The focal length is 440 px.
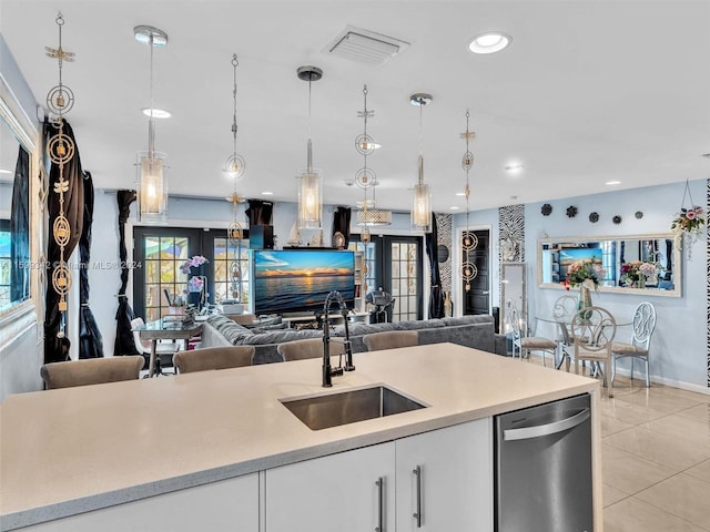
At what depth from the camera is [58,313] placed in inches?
104

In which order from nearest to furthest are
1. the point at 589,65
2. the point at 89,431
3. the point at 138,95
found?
the point at 89,431, the point at 589,65, the point at 138,95

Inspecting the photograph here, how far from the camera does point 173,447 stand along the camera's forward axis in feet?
4.28

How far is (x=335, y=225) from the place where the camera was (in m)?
7.47

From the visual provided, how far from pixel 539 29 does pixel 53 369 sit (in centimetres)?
266

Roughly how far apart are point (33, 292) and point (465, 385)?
7.61 ft

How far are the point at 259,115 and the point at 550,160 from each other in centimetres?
271

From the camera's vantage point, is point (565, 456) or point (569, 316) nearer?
point (565, 456)

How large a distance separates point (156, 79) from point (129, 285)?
4.49 meters

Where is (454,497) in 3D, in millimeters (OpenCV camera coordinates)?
(360, 838, 1583)

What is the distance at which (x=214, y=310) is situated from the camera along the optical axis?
5895mm

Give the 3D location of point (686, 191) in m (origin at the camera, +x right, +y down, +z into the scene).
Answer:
(3.89, -0.88, 5.13)

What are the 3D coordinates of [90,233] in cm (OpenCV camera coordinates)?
(-329, -41, 543)

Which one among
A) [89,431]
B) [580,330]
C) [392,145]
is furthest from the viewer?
[580,330]

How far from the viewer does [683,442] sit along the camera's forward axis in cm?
366

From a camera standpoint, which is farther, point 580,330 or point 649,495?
point 580,330

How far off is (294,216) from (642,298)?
5.05 meters

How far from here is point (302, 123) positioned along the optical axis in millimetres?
2959

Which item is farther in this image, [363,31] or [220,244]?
[220,244]

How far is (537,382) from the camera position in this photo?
78.3 inches

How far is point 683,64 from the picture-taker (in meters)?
2.06

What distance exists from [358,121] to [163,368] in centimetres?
462

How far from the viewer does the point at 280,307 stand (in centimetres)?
680
